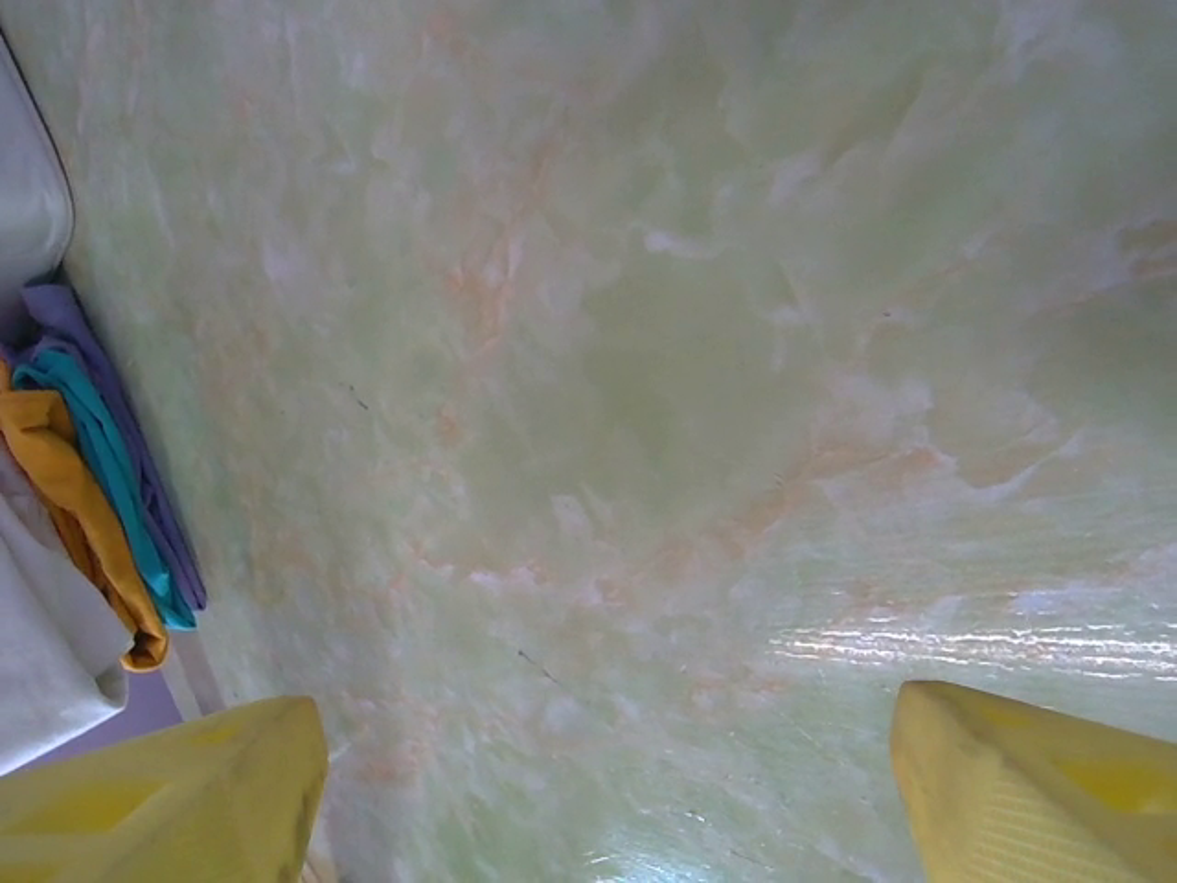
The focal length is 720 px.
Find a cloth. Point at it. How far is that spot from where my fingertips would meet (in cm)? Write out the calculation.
Where the fingertips would meet: pixel (607, 723), depth ~ 9.3 cm
Cloth: pixel (34, 418), depth ~ 39.4 cm
Forward = object depth - fingertip depth = 39.4 - 9.3 = 30.1 cm
Right of the fingertips ~ -31.3 cm
Down from the fingertips ~ -5.0 cm
Straight-line distance = sqrt(forward**2 + right**2 + down**2) = sqrt(30.1**2 + (-31.3)**2 + (-5.0)**2) = 43.7 cm
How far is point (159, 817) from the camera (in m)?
0.063
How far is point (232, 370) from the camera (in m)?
0.337
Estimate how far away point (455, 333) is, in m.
0.224
